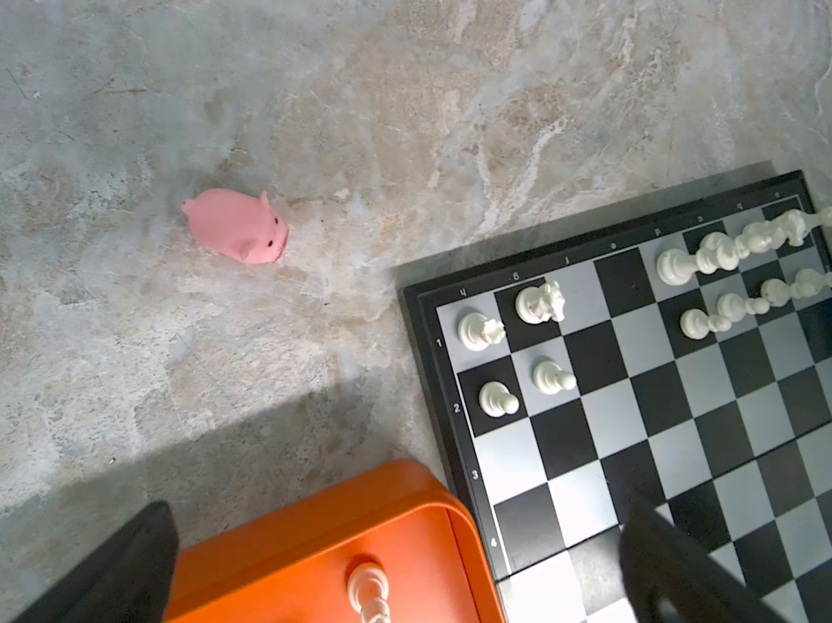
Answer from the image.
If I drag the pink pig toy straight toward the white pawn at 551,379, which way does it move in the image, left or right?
Right.
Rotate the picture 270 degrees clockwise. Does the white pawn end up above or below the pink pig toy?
Above.
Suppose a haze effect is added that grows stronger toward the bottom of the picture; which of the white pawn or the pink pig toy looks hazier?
The white pawn.
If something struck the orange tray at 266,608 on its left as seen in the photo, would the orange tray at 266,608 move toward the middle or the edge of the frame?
The middle.
